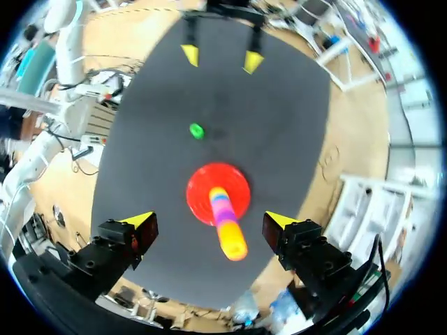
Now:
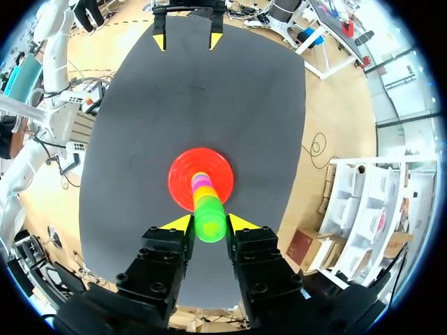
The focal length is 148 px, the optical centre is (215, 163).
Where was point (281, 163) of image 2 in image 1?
[294, 184]
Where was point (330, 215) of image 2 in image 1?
[331, 230]
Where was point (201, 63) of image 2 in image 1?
[228, 72]
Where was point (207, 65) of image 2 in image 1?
[234, 76]
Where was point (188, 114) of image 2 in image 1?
[211, 127]
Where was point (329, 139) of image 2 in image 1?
[342, 152]
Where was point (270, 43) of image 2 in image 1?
[299, 55]
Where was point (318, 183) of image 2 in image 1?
[324, 197]
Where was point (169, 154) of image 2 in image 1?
[189, 166]
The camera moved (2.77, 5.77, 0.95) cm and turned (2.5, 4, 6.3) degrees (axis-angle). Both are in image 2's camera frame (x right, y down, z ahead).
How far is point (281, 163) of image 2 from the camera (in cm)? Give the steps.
Same point in image 1: (294, 184)
Lens distortion: too large to triangulate
Depth by eye ~ 41.6 cm
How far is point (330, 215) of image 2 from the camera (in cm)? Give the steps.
Same point in image 1: (331, 230)
Lens distortion: too large to triangulate
Depth by eye ~ 113.8 cm
